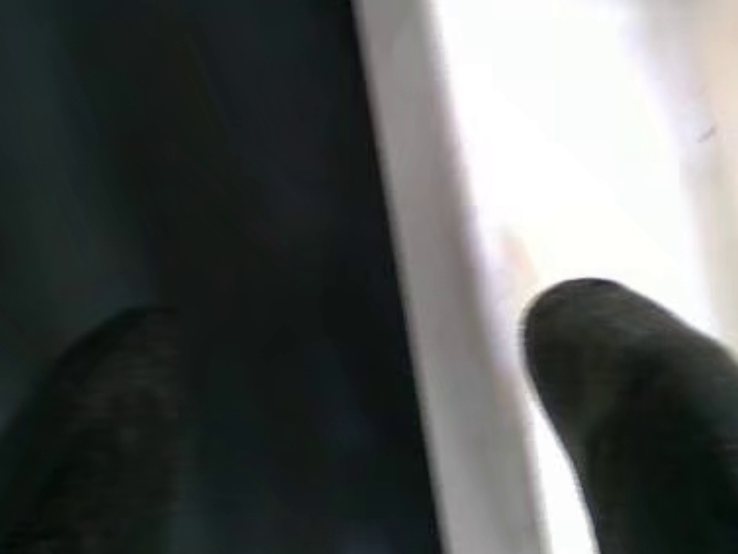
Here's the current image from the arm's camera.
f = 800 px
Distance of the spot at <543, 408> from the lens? Approximately 101 millimeters
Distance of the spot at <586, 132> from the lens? Approximately 167 millimeters
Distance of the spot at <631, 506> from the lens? Approximately 79 millimeters
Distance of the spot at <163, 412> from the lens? Approximately 88 millimeters
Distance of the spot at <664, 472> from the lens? Approximately 74 millimeters
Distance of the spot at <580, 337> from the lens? Approximately 90 millimeters
